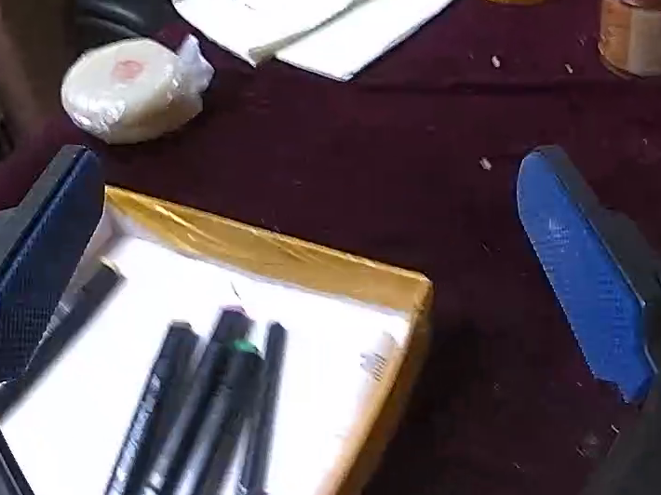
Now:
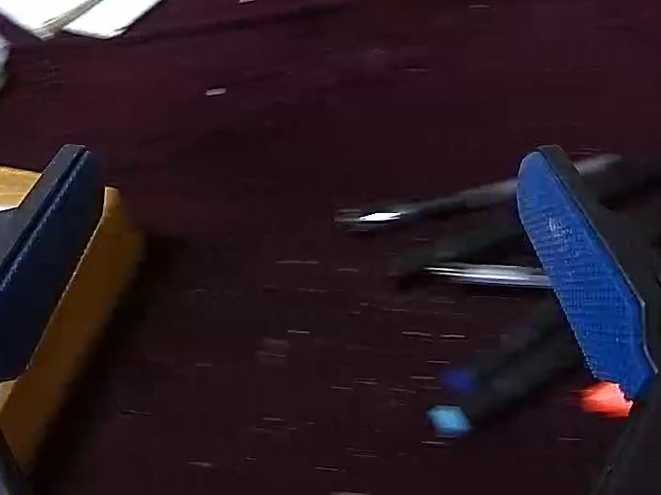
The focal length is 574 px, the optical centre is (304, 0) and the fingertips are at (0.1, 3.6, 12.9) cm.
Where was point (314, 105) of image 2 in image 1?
[596, 194]
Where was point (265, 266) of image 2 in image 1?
[579, 365]
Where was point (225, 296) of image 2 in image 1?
[538, 392]
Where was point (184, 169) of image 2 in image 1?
[460, 247]
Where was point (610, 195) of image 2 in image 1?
out of view
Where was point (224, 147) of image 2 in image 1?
[508, 228]
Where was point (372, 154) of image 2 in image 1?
out of view
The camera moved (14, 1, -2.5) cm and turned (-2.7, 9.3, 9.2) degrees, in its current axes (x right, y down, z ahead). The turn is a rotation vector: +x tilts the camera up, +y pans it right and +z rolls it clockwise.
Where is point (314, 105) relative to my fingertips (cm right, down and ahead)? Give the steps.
Same point in image 1: (596, 194)
Lens distortion: too large to triangulate
Depth ≈ 36.8 cm
Right of the camera ≈ 0.6 cm
Down from the camera ≈ 6.9 cm
Offset = (right, down, depth) - fingertips = (0.6, 6.9, 36.8) - (0.1, 3.6, 12.9) = (0.5, 3.3, 23.9) cm
Between the fingers? no
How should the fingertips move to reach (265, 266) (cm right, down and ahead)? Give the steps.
Same point in image 1: (579, 365)
Lens distortion: too large to triangulate
Depth ≈ 26.8 cm
Right of the camera ≈ -2.0 cm
Down from the camera ≈ 13.5 cm
Offset = (right, down, depth) - fingertips = (-2.0, 13.5, 26.8) - (0.1, 3.6, 12.9) = (-2.1, 9.9, 13.9) cm
Between the fingers? no
